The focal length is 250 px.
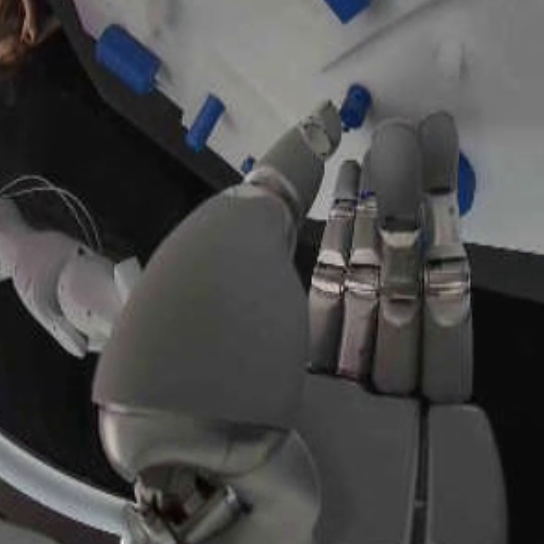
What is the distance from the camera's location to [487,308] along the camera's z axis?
44.1cm

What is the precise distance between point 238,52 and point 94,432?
1761 millimetres

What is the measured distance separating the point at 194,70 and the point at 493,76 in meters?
0.213

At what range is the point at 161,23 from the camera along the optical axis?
0.136m

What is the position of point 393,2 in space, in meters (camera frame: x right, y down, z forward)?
(0.040, -0.070, 0.056)

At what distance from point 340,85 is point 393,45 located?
0.135ft

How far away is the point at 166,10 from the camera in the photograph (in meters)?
0.123

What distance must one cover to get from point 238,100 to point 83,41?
0.345 meters

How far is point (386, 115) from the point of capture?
0.373ft

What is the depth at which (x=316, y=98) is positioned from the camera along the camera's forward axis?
135 mm

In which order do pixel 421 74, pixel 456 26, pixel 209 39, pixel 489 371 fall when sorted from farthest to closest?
pixel 489 371
pixel 209 39
pixel 421 74
pixel 456 26

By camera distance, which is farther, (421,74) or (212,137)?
(212,137)

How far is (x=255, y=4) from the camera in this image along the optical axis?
9.4cm

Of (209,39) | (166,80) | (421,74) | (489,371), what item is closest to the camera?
(421,74)

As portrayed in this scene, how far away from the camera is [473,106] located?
7.5 cm

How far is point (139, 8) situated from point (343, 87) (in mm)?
133

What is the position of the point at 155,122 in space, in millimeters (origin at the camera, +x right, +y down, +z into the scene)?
(-243, -238, 445)

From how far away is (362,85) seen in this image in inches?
4.18

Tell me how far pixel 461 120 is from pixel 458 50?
0.117 ft

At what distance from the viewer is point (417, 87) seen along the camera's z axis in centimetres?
8.7

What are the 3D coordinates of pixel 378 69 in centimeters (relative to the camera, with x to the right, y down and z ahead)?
(4.9, -7.3, 9.2)

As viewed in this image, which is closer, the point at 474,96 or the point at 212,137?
the point at 474,96
